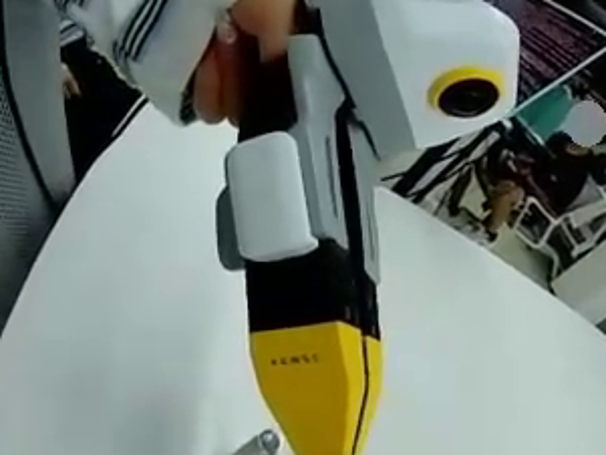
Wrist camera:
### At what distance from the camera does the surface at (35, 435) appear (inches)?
6.8

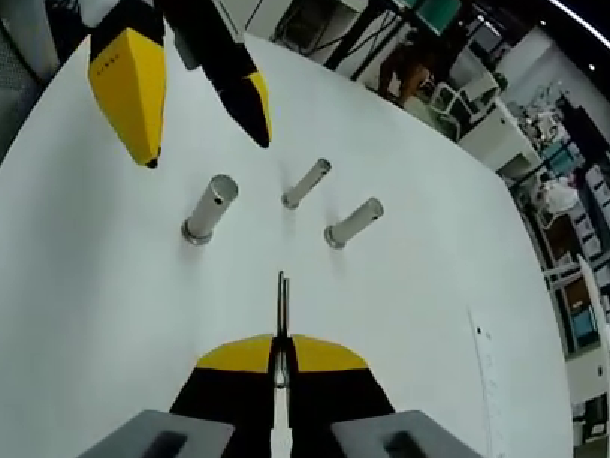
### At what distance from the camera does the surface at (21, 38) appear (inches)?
6.3

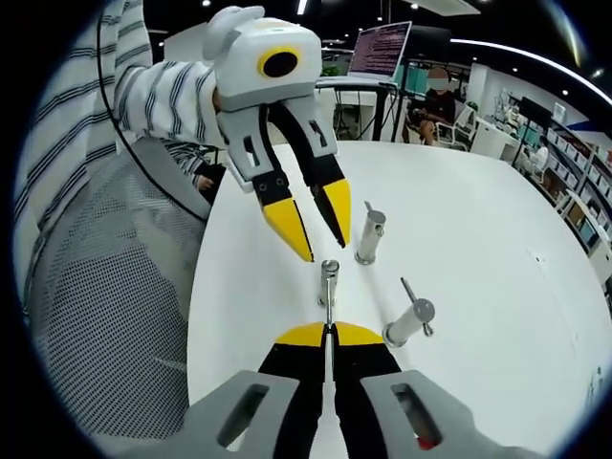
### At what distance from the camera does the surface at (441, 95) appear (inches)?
58.6

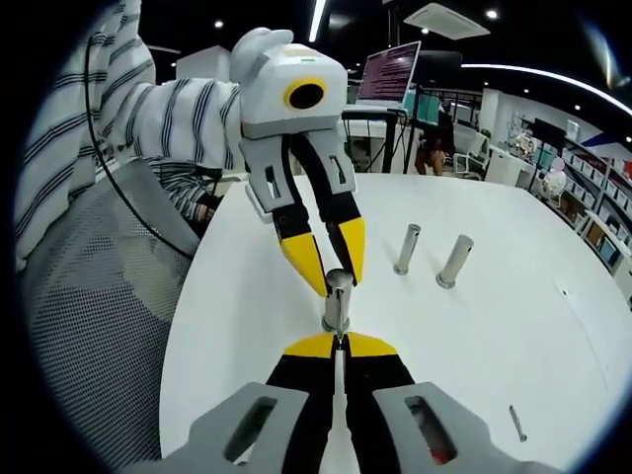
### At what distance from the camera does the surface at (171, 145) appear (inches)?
6.4

